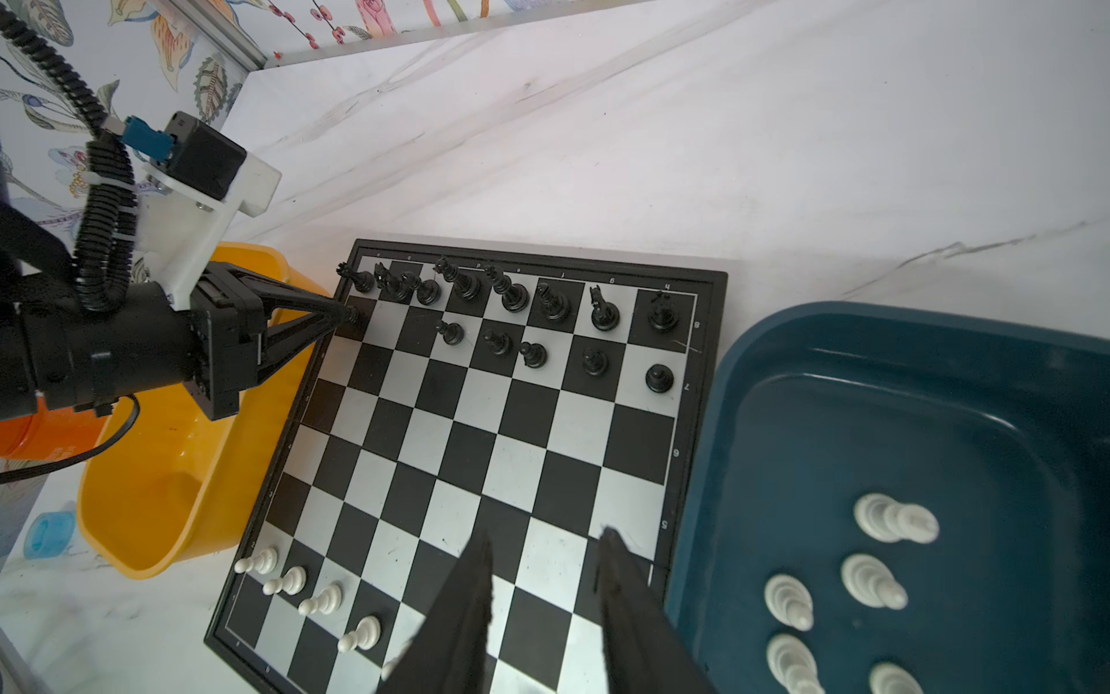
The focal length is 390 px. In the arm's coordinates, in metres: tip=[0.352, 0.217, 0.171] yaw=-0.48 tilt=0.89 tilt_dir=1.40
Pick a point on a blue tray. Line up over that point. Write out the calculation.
Blue tray: pixel (954, 413)
Going straight down, the gripper lands at: (624, 514)
Gap right in the picture ≈ 0.163 m
Gap up in the picture ≈ 0.043 m
Picture right, in the arm's axes = (cos(yaw), sin(yaw)) = (cos(-0.48), sin(-0.48)) = (0.887, -0.462)
Picture up, in the arm's axes = (-sin(yaw), cos(yaw)) = (0.462, 0.887)
Move = gap right × picture right + gap up × picture up = 0.163 × (0.887, -0.462) + 0.043 × (0.462, 0.887) = (0.164, -0.037) m
Target = tip + move = (0.352, 0.217) + (0.164, -0.037) = (0.516, 0.180) m
Distance to move = √(0.164² + (-0.037)²) = 0.168 m
Lined up already (within 0.02 m)? 0.168 ≥ 0.02, so no
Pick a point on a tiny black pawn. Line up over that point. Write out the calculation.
Tiny black pawn: pixel (661, 379)
Going straight down, the gripper lands at: (624, 514)
Gap right in the picture ≈ 0.028 m
Gap up in the picture ≈ 0.068 m
Picture right, in the arm's axes = (cos(yaw), sin(yaw)) = (cos(-0.48), sin(-0.48)) = (0.887, -0.462)
Picture up, in the arm's axes = (-sin(yaw), cos(yaw)) = (0.462, 0.887)
Move = gap right × picture right + gap up × picture up = 0.028 × (0.887, -0.462) + 0.068 × (0.462, 0.887) = (0.056, 0.047) m
Target = tip + move = (0.352, 0.217) + (0.056, 0.047) = (0.408, 0.264) m
Distance to move = √(0.056² + 0.047²) = 0.073 m
Lined up already (within 0.02 m)? 0.073 ≥ 0.02, so no
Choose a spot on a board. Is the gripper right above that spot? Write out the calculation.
Board: pixel (437, 442)
Going straight down, the gripper lands at: (624, 514)
Gap right in the picture ≈ -0.125 m
Gap up in the picture ≈ 0.041 m
Picture right, in the arm's axes = (cos(yaw), sin(yaw)) = (cos(-0.48), sin(-0.48)) = (0.887, -0.462)
Picture up, in the arm's axes = (-sin(yaw), cos(yaw)) = (0.462, 0.887)
Move = gap right × picture right + gap up × picture up = -0.125 × (0.887, -0.462) + 0.041 × (0.462, 0.887) = (-0.092, 0.094) m
Target = tip + move = (0.352, 0.217) + (-0.092, 0.094) = (0.260, 0.311) m
Distance to move = √((-0.092)² + 0.094²) = 0.132 m
Lined up (within 0.02 m)? 0.132 ≥ 0.02, so no
